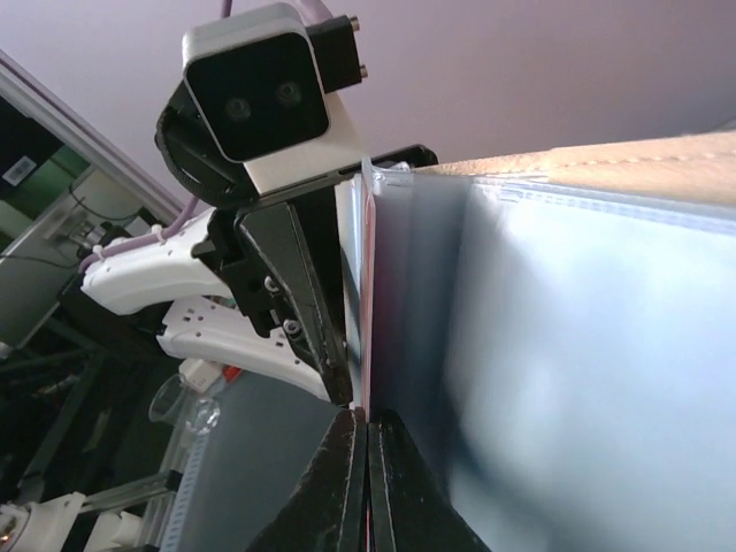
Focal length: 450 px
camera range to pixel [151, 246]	0.37 m
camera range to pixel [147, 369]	3.22 m
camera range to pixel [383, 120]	0.61 m
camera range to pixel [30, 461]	2.87 m
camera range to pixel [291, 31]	0.14 m
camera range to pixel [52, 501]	0.88 m
